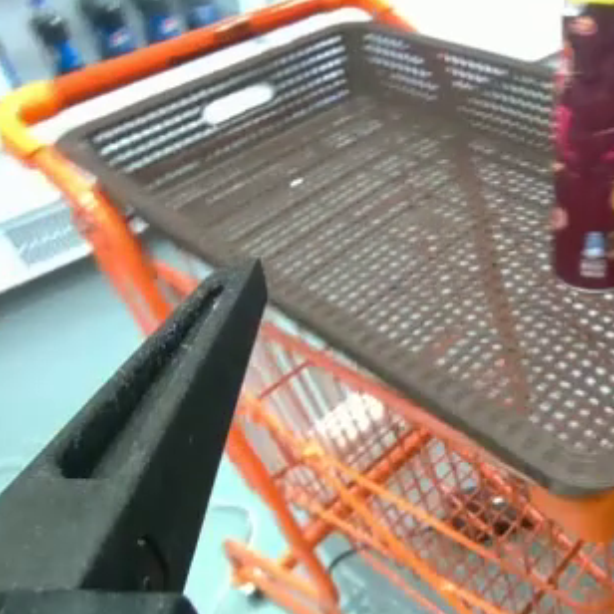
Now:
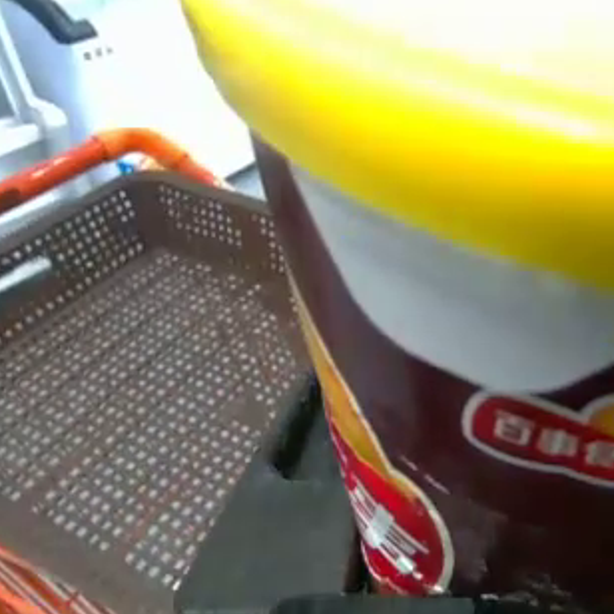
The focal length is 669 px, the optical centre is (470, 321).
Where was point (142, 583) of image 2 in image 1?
[318, 320]
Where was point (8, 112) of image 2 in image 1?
hidden
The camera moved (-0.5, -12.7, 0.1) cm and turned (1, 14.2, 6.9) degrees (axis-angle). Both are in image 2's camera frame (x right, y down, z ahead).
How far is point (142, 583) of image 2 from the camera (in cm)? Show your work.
In image 1: (318, 320)
Lens distortion: small
Corrected for the turn = (318, 320) rotated by (-1, -14.2, -6.9) degrees = (131, 363)
Shift in y = 363 − 583 = -220 px
Pixels from centre = 363 − 321 = 42 px
Depth = (focal length × move down − pixels from centre × move ahead) / shift = (669 × (-12.7) − 42 × 0.1) / (-220) = (-8496.3 − 4.2) / (-220) = -8500.5 / (-220) = 38.6 cm
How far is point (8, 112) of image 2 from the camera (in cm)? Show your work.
In image 1: hidden, so can't triangulate
Depth by eye ≈ 141.3 cm
